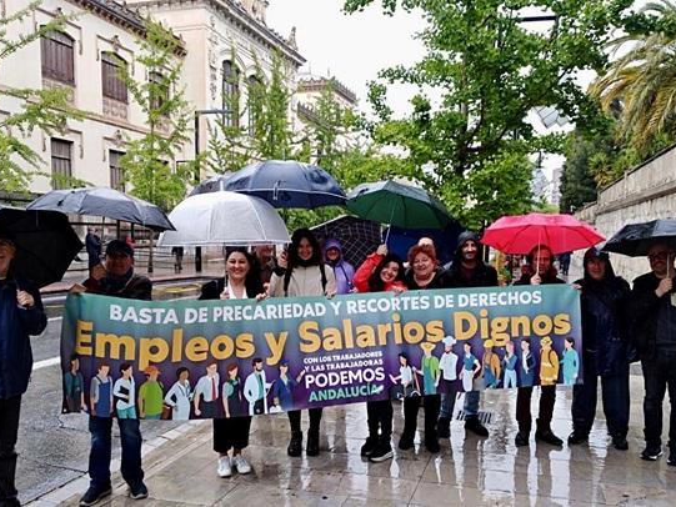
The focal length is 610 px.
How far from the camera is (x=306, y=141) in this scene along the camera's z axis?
28.8 meters

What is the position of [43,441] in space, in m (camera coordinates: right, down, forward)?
(-2.85, 1.81, 5.90)

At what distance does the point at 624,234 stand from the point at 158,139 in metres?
24.5

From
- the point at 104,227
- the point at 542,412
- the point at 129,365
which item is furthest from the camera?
the point at 104,227

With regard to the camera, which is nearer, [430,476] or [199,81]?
[430,476]

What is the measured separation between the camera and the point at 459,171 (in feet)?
30.8

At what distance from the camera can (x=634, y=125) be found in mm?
18631

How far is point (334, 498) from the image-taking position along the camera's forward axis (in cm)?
437

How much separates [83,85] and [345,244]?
24.3 m

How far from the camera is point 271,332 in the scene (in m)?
4.61

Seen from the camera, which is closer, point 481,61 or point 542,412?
point 542,412

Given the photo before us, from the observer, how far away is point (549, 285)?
5.04 meters

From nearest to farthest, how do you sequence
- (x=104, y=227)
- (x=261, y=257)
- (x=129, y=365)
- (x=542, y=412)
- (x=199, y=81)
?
(x=129, y=365) < (x=542, y=412) < (x=261, y=257) < (x=104, y=227) < (x=199, y=81)

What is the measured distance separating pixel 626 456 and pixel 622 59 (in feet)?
55.6

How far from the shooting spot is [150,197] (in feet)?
83.0

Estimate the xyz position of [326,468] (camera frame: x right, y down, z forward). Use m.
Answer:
(-0.09, 1.73, 4.93)

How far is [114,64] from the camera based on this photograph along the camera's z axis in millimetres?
30741

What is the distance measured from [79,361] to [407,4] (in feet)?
23.4

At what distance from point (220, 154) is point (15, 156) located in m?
8.50

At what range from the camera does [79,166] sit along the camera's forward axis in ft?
93.8

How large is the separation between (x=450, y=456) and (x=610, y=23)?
657cm

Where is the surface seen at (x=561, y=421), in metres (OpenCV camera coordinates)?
(2.25, 1.69, 6.19)

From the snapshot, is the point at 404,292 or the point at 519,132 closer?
the point at 404,292
